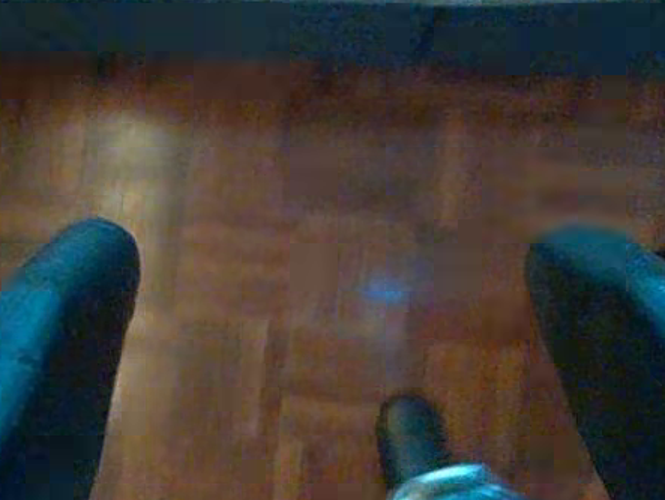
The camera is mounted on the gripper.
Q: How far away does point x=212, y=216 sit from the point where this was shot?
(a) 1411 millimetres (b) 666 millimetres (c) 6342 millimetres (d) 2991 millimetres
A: b
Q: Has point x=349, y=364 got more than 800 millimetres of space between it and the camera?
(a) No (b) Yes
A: a
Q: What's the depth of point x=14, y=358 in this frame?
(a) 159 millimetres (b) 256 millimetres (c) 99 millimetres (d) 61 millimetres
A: d
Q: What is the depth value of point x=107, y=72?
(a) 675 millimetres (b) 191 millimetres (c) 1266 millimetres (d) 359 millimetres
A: a
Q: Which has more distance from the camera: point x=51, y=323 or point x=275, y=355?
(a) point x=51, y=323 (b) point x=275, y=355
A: b
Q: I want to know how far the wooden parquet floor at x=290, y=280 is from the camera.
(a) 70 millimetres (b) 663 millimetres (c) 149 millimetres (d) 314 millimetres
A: b
